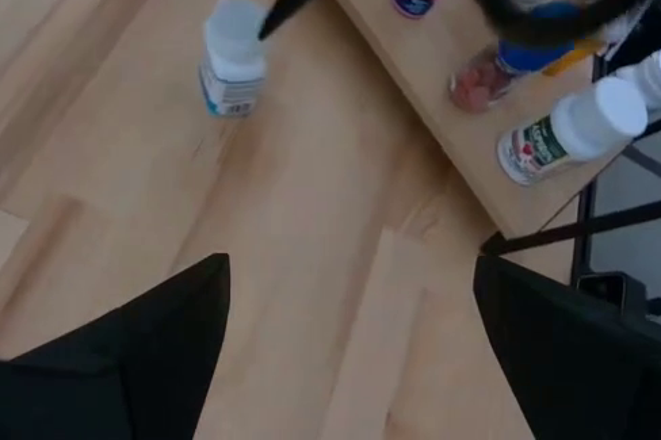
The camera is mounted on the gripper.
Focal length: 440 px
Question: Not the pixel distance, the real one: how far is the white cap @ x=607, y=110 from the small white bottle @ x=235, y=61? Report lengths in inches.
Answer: My estimate is 9.7 inches.

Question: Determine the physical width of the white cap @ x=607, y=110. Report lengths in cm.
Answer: 4.9 centimeters wide.

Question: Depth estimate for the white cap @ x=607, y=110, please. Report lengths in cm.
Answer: Roughly 28.6 centimeters from the viewpoint.

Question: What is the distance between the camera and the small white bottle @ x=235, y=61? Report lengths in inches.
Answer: I'd estimate 11.3 inches.

